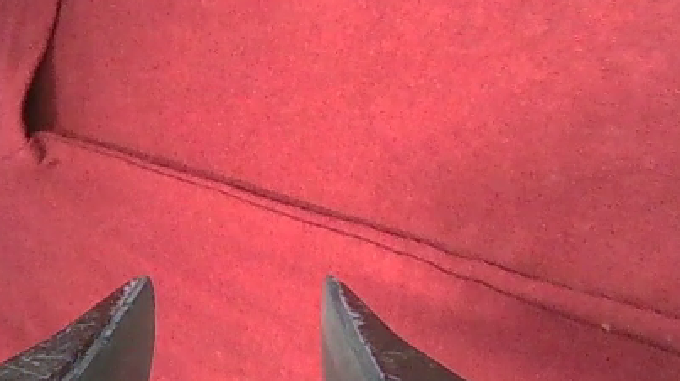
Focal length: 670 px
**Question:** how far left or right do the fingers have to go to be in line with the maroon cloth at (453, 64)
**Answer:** The lateral offset of the maroon cloth at (453, 64) from the gripper fingertips is 6.0 centimeters to the right.

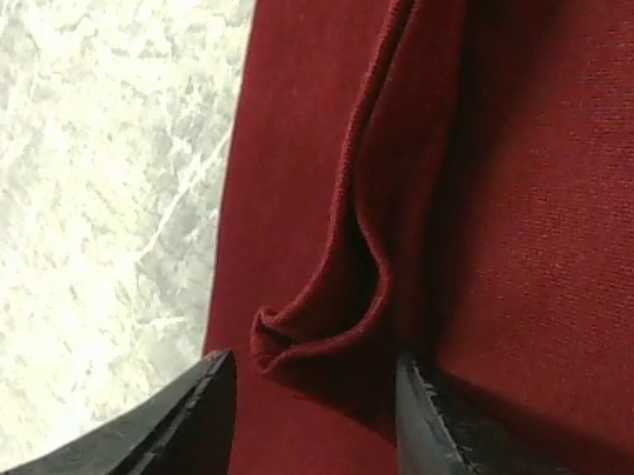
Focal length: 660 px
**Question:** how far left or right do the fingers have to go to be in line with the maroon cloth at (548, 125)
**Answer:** The lateral offset of the maroon cloth at (548, 125) from the gripper fingertips is 4.2 centimeters to the right.

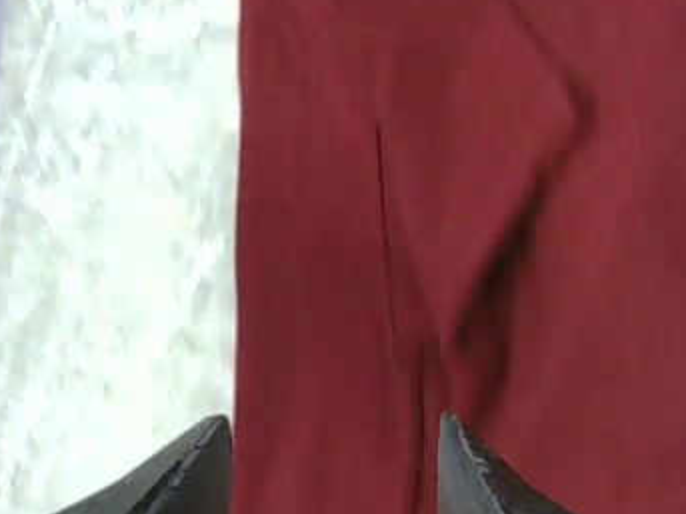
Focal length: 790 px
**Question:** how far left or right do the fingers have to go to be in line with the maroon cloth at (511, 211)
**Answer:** The lateral offset of the maroon cloth at (511, 211) from the gripper fingertips is 5.6 centimeters to the right.

